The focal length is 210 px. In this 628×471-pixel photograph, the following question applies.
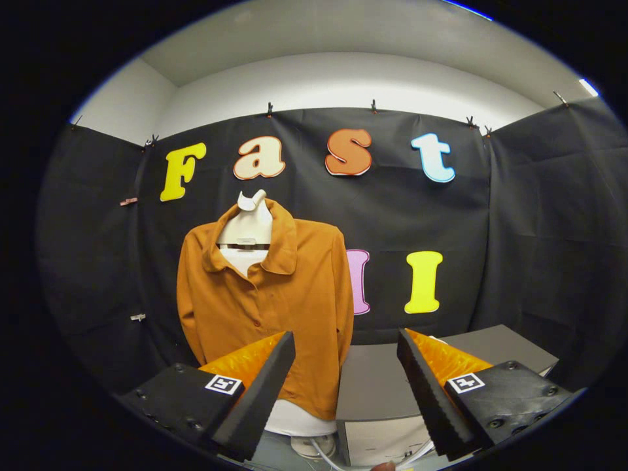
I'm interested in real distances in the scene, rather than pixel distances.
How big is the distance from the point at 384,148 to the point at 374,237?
44.2 centimetres

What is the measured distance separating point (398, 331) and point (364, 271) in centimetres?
36.1

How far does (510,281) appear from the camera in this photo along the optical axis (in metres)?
0.61

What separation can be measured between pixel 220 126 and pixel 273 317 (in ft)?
3.47

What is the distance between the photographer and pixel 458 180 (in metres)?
0.74

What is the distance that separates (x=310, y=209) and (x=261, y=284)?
1.621ft

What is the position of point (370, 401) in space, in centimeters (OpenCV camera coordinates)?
(8.7, 35.5, 26.9)

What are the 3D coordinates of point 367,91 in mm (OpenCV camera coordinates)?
(236, -882, 864)

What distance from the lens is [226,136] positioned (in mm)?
890

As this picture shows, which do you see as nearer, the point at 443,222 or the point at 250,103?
the point at 443,222

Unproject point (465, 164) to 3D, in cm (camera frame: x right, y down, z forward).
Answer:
(66.7, -38.7, 74.4)

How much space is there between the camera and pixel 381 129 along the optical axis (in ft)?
2.66

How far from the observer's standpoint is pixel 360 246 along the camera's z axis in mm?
824

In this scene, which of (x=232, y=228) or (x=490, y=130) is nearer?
(x=232, y=228)

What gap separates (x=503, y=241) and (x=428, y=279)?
0.41 m

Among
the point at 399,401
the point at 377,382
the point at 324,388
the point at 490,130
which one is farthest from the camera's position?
the point at 490,130

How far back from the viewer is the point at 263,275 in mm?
418

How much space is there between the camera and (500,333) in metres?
0.36

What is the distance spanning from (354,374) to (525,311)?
0.78 metres

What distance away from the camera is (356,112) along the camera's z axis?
32.92 inches

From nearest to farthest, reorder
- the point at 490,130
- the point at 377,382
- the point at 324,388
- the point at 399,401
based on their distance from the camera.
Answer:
the point at 399,401, the point at 377,382, the point at 324,388, the point at 490,130

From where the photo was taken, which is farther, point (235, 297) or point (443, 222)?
point (443, 222)

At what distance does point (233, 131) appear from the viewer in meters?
0.89
